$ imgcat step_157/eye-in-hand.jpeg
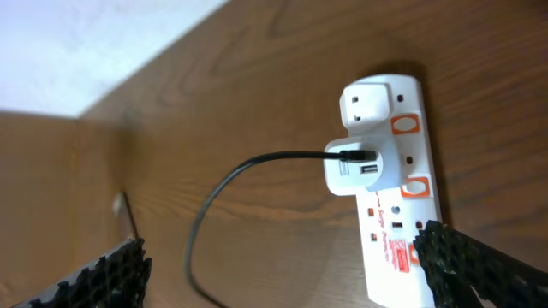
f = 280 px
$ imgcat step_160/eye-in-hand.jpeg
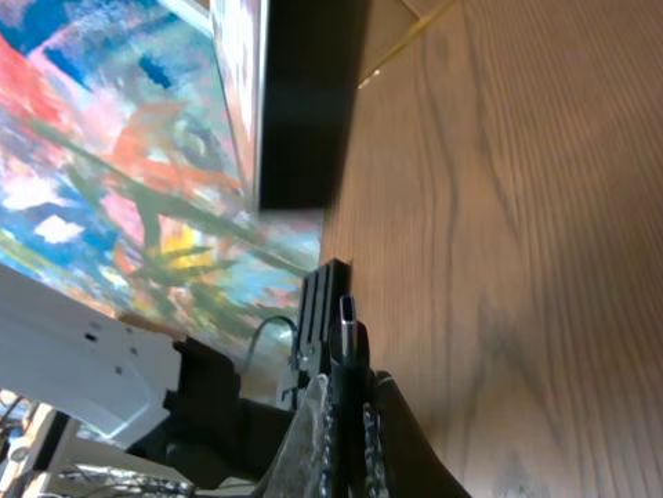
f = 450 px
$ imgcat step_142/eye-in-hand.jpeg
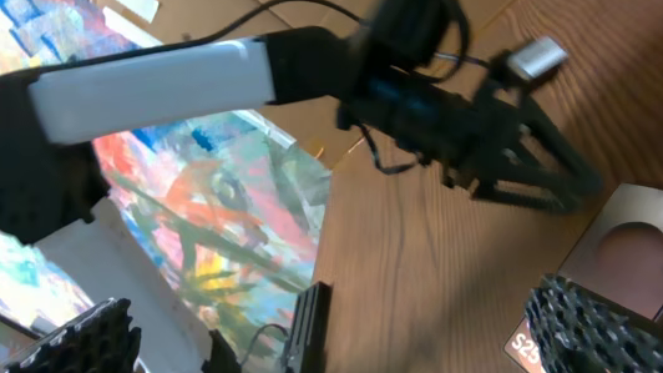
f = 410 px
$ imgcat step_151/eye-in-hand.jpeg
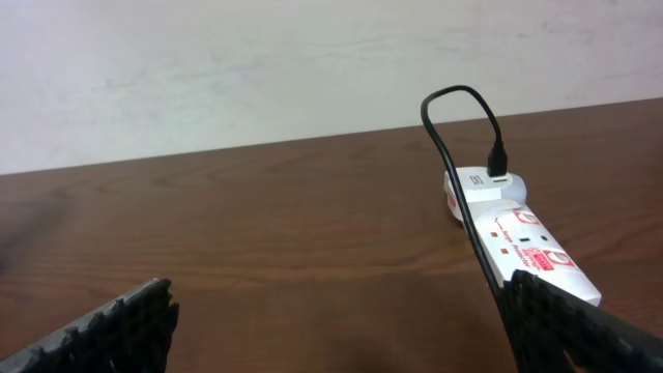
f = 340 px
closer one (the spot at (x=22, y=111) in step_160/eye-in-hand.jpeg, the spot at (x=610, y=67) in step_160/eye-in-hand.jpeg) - The spot at (x=610, y=67) in step_160/eye-in-hand.jpeg
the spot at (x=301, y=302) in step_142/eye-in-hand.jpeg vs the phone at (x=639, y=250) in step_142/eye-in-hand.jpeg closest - The phone at (x=639, y=250) in step_142/eye-in-hand.jpeg
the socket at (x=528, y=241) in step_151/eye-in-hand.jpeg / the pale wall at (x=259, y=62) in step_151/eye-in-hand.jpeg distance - 0.47 m
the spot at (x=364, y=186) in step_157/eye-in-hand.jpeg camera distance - 0.23 m
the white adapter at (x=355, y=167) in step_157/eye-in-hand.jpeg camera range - 0.23 m
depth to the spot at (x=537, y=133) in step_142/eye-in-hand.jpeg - 0.30 m
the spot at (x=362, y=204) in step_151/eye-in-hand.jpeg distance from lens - 0.42 m
